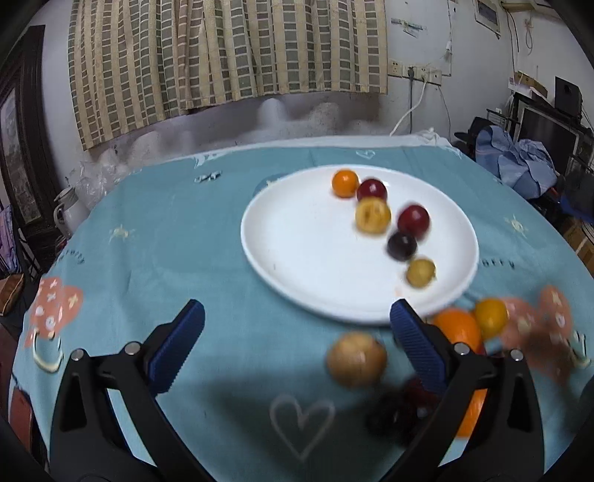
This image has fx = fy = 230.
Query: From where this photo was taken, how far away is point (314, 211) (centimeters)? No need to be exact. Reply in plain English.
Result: From the viewpoint of this photo, point (314, 211) is 28 centimeters away.
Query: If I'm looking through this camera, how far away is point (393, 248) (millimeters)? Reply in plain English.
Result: The depth of point (393, 248) is 204 millimeters.
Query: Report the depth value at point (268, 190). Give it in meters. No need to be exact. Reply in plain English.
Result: The estimated depth of point (268, 190) from the camera is 0.28 meters.
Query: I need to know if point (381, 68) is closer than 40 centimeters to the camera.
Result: no
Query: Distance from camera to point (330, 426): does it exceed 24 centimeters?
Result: no
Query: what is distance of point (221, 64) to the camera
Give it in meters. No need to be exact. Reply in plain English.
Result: The camera sees point (221, 64) at a depth of 0.59 meters.
